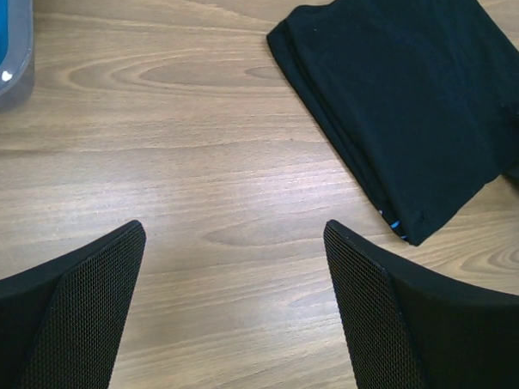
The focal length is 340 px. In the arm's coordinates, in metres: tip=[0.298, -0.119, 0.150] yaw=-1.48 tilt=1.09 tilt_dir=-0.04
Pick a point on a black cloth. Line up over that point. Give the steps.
Black cloth: pixel (403, 70)
Spot straight below the gripper: (200, 236)
Error right in the picture ~ 0.211 m
Error up in the picture ~ 0.175 m
Picture right, in the arm's axes = (cos(yaw), sin(yaw)) = (cos(-1.48), sin(-1.48)) = (0.091, -0.996)
Picture up, in the arm's axes = (-sin(yaw), cos(yaw)) = (0.996, 0.091)
Move = error right * picture right + error up * picture up = 0.211 * (0.091, -0.996) + 0.175 * (0.996, 0.091) = (0.194, -0.194) m
Target = tip + move = (0.298, -0.119) + (0.194, -0.194) = (0.492, -0.313) m
Distance to move = sqrt(0.194**2 + (-0.194)**2) = 0.274 m
Lined up before moving (within 0.02 m)? 0.274 >= 0.02, so no
